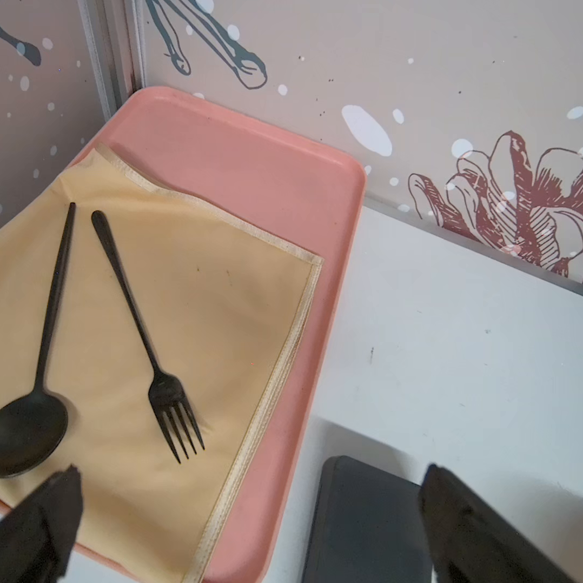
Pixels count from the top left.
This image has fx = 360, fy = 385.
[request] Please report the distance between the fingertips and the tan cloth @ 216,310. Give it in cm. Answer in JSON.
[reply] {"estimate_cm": 20.3}
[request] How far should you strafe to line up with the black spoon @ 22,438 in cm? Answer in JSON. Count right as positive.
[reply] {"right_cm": -14.0}
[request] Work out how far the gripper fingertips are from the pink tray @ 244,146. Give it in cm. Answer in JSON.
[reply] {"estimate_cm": 35.3}
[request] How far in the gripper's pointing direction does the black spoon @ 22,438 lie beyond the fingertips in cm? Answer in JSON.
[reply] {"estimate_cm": 9.5}
